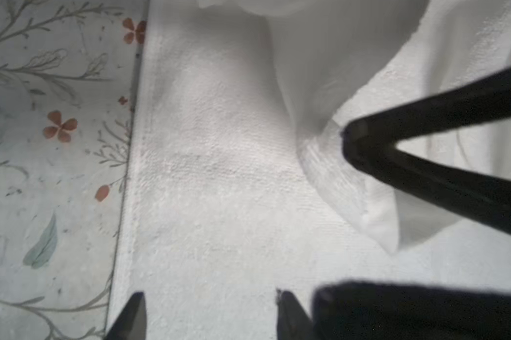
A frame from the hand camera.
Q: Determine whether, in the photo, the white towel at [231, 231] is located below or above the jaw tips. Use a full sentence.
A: The white towel at [231, 231] appears above the jaw tips in the photo.
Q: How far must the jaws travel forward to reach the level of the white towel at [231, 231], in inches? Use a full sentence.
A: Along the gripper's pointing direction, the white towel at [231, 231] lies ahead of the fingertips by 3.3 in.
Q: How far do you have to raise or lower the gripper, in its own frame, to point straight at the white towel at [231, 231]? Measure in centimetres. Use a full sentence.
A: In gripper coordinates, the vertical correction needed to align with the white towel at [231, 231] is 5.0 cm down.
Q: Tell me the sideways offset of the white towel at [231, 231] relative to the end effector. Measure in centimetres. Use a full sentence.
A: The left-right offset of the white towel at [231, 231] with respect to the end effector is 1.4 cm right.
